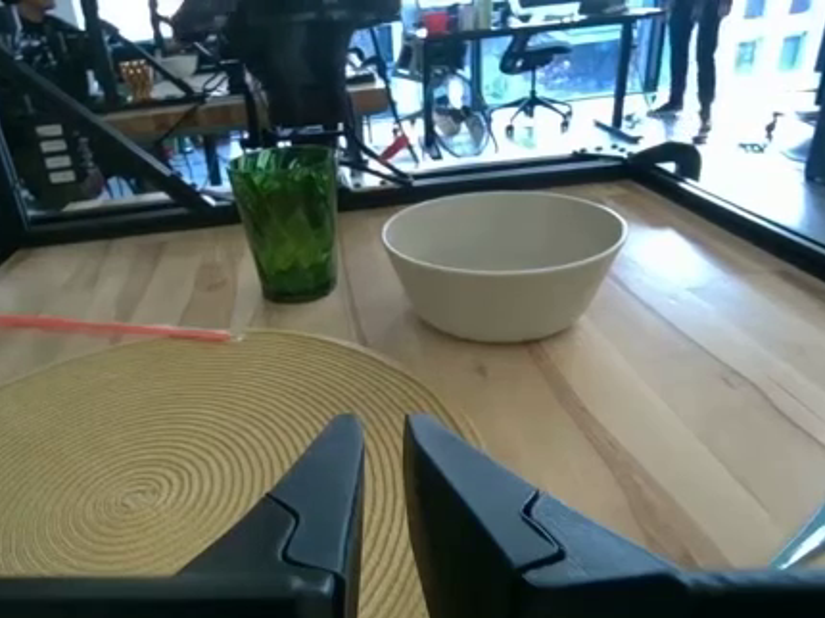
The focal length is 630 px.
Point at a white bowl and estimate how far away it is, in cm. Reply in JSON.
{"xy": [501, 256], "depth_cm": 51.3}
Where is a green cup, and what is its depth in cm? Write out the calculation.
Pixel: (284, 179)
Edges: (282, 148), (282, 302)
Apparent size = 302 − 148 = 154 px
Actual size ≈ 12.2 cm
Depth = focal length × actual size ÷ apparent size = 630 × 12.2 ÷ 154 = 49.9 cm
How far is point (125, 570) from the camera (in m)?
0.283
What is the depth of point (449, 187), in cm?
72.4
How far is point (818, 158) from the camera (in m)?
3.005
